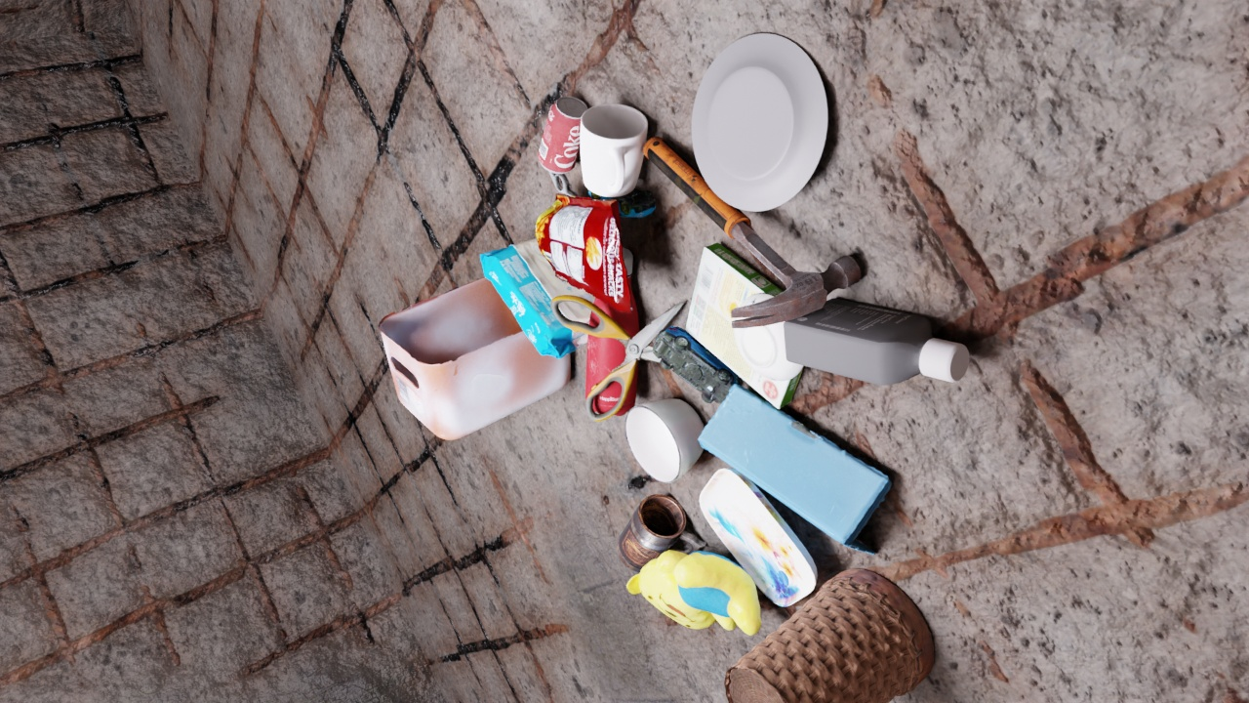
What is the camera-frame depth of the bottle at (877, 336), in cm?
87.5
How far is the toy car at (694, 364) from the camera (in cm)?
113.8
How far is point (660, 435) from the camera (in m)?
1.20
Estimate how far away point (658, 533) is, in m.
1.31
